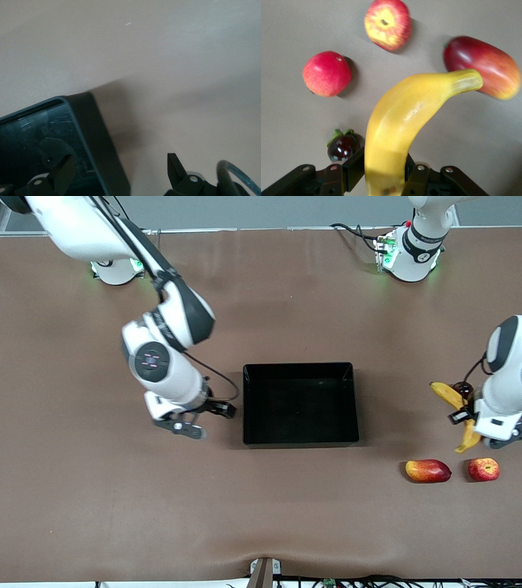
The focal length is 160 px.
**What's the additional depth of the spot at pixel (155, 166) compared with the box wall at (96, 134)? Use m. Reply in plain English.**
From the camera, the spot at pixel (155, 166) is more distant than the box wall at (96, 134) by 0.072 m.

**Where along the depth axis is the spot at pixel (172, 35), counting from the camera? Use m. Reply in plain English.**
The estimated depth of the spot at pixel (172, 35) from the camera is 0.253 m.

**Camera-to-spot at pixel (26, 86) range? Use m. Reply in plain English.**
The distance from the camera to the spot at pixel (26, 86) is 0.303 m.

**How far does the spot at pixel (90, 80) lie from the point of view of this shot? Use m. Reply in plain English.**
Relative to the camera, the spot at pixel (90, 80) sits at a depth of 0.287 m.

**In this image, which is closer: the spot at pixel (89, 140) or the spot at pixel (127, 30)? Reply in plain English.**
Of the spot at pixel (127, 30) and the spot at pixel (89, 140), the one nearer the lens is the spot at pixel (89, 140).

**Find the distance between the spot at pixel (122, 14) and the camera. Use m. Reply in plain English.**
In camera coordinates, the spot at pixel (122, 14) has a depth of 0.257 m.

